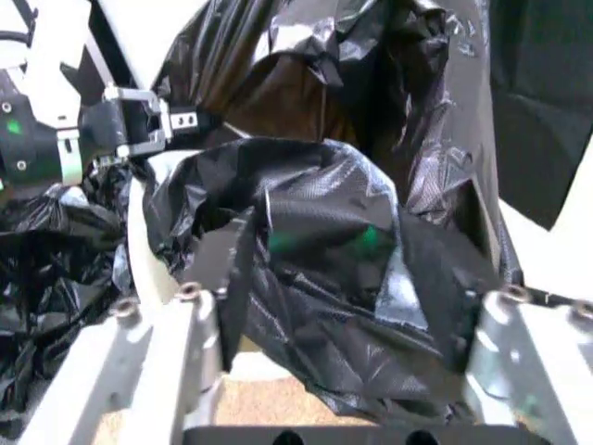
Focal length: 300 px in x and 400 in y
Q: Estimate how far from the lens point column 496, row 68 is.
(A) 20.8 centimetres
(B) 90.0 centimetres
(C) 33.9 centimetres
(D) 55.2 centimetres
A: C
